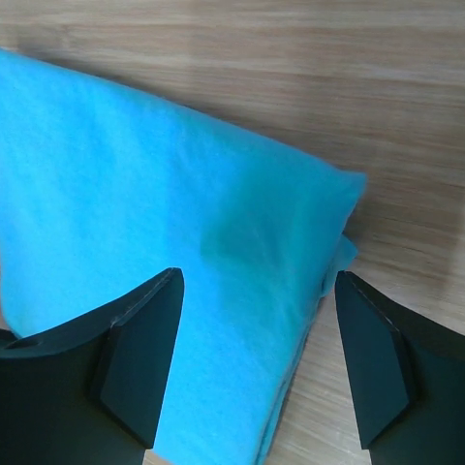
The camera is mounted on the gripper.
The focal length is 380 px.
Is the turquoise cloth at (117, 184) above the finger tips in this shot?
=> yes
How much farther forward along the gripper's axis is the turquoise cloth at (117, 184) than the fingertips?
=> roughly 5.8cm
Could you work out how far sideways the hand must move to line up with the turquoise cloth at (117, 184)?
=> left by 7.1cm
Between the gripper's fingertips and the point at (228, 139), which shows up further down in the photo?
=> the gripper's fingertips
